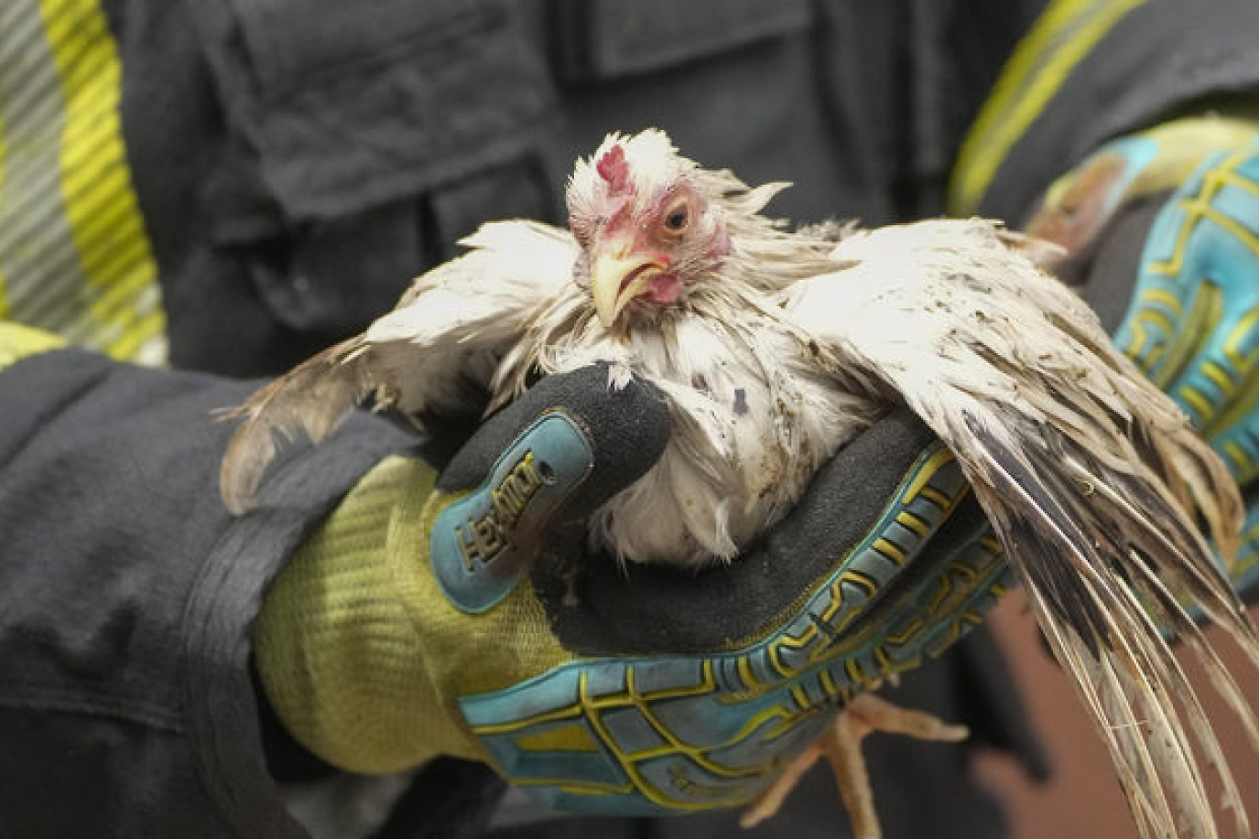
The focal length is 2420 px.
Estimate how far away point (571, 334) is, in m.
0.697
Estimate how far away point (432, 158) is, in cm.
84.3
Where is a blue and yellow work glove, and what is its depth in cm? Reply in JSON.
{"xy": [605, 635], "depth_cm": 68.2}
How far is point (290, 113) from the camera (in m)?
0.826
